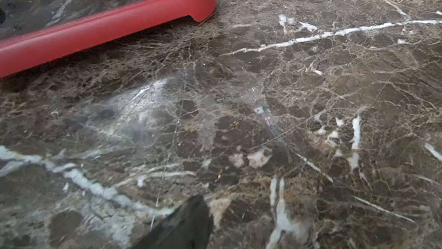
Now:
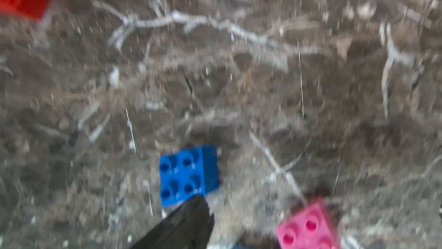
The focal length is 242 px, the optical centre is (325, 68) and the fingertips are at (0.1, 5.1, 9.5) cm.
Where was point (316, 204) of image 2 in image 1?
out of view
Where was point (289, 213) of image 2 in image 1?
out of view
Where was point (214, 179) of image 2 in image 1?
out of view
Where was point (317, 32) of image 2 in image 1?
[189, 185]
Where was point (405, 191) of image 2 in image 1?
out of view
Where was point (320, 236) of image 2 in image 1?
out of view
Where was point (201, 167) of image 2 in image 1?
out of view
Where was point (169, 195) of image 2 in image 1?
out of view
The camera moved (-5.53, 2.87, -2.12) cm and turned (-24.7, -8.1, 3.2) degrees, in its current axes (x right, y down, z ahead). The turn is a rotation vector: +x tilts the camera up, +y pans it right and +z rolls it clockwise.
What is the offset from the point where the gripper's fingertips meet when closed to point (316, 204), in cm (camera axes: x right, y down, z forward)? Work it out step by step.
In image 1: out of view, so can't triangulate
Estimated depth ≈ 16.6 cm
Right of the camera ≈ -0.6 cm
Down from the camera ≈ 8.7 cm
From the fingertips = (right, down, depth) - fingertips = (-0.6, 8.7, 16.6) - (0.1, 5.1, 9.5) = (-0.7, 3.6, 7.1) cm
Between the fingers? no
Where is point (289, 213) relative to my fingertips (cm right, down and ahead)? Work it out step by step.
In image 1: out of view, so can't triangulate
Estimated depth ≈ 17.6 cm
Right of the camera ≈ -2.6 cm
Down from the camera ≈ 9.8 cm
From the fingertips = (right, down, depth) - fingertips = (-2.6, 9.8, 17.6) - (0.1, 5.1, 9.5) = (-2.7, 4.7, 8.1) cm
Between the fingers? no
